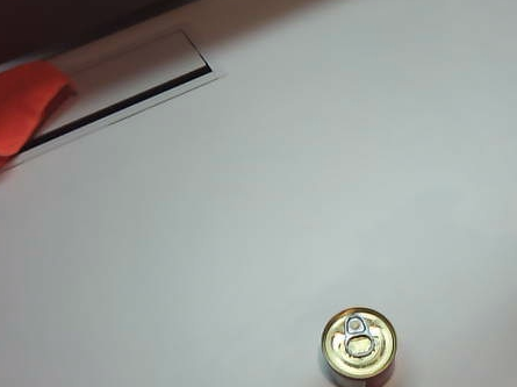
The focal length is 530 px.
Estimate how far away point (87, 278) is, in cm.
47.0
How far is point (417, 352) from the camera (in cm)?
40.8
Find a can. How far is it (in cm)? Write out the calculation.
Position in the image: (359, 337)
Opposite edges: (322, 344), (395, 355)
Size in pixels = √((395 - 322)² + (355 - 344)²) = 74 px
Real size ≈ 4.8 cm
Distance = focal length × real size / size in pixels = 530 × 4.8 / 74 = 34.4 cm
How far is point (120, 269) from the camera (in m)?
0.47
